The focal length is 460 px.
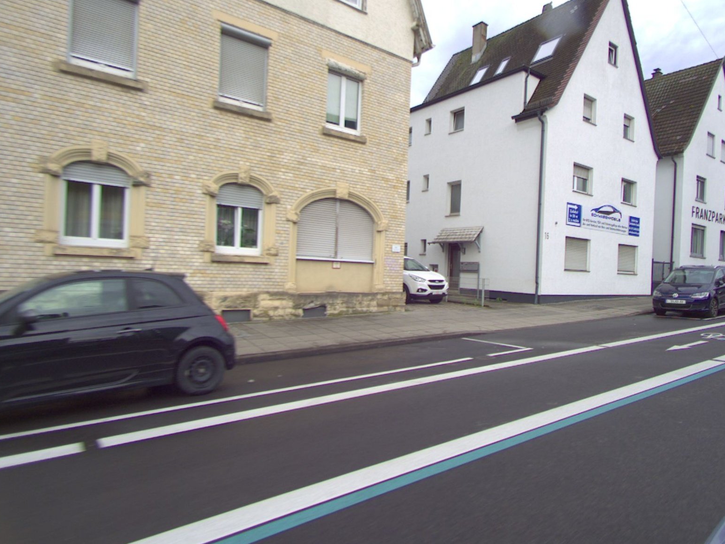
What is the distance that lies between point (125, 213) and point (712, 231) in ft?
103

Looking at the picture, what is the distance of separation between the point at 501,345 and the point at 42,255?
8.84m

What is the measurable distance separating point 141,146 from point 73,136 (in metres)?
1.16

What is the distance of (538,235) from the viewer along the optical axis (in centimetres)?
1767

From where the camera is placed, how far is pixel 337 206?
12.5m

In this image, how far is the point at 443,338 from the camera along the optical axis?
1025 cm

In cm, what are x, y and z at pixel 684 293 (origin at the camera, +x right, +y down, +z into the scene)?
(1067, 68, 1490)

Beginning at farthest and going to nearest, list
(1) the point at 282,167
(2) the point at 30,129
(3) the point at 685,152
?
(3) the point at 685,152, (1) the point at 282,167, (2) the point at 30,129

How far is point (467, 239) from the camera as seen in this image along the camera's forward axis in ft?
64.8

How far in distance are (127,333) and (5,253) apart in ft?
16.7

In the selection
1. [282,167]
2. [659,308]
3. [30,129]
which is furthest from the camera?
[659,308]

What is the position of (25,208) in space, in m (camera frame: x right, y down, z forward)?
(-6.08, -1.11, 8.67)

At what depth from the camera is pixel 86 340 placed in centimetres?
496

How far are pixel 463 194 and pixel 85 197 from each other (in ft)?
50.2

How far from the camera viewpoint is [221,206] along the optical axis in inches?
444

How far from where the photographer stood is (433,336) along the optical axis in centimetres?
1020

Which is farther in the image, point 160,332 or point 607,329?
point 607,329

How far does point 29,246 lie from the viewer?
28.6 ft

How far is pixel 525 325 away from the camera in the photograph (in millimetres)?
12261

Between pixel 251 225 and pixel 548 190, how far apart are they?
1156cm

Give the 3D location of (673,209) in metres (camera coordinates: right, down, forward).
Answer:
(17.55, -3.38, 25.31)

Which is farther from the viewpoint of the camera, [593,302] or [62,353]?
[593,302]
